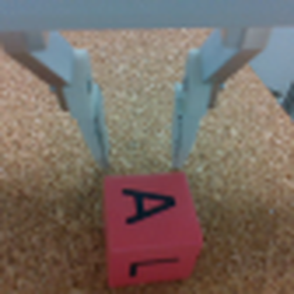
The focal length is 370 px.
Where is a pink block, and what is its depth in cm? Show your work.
Pixel: (152, 232)
Endpoints: (106, 231), (196, 226)
Size in pixels = √((196 − 106)² + (231 − 226)²) = 90 px
Real size ≈ 3.5 cm
Distance = focal length × real size / size in pixels = 370 × 3.5 / 90 = 14.4 cm
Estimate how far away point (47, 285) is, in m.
0.16
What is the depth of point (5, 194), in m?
0.18
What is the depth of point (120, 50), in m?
0.28
